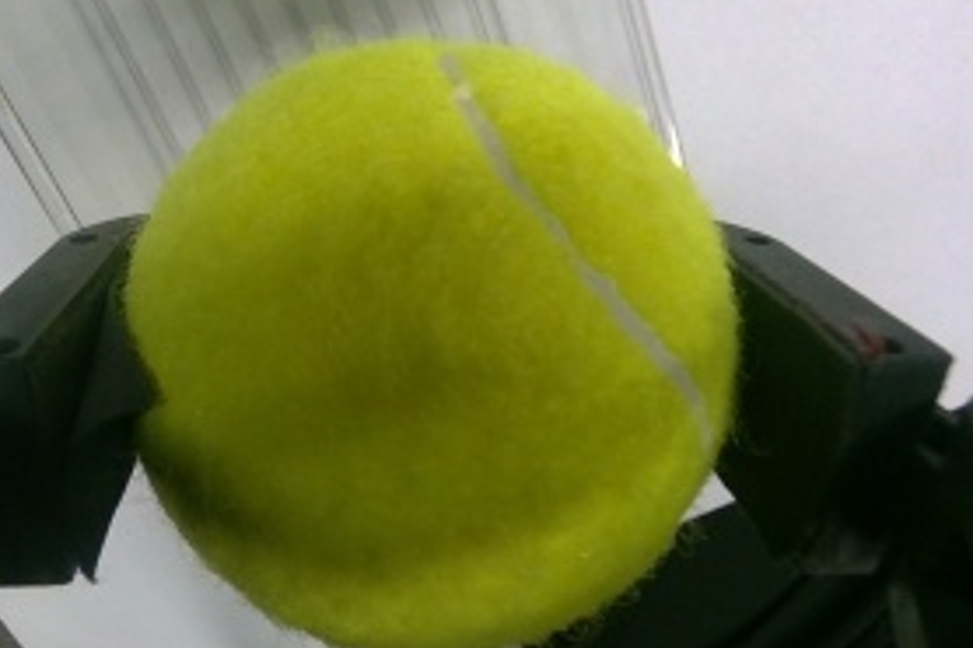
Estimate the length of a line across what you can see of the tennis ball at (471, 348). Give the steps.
True size: about 5.9 cm
Edge pixels: (141, 348), (733, 348)
Size in the image = 733 - 141 = 592 px
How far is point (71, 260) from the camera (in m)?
0.09
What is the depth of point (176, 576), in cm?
23.7
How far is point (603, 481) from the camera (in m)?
0.07
